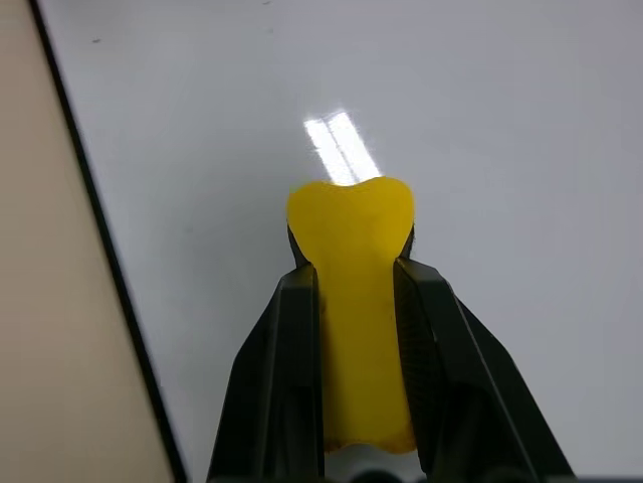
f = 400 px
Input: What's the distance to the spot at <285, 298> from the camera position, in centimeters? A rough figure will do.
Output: About 8 cm
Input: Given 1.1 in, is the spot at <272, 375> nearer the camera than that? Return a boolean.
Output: False
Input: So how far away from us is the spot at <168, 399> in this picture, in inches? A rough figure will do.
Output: About 4 in
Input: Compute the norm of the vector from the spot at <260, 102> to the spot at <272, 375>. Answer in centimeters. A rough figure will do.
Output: About 10 cm
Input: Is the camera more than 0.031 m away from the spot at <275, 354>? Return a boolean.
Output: True
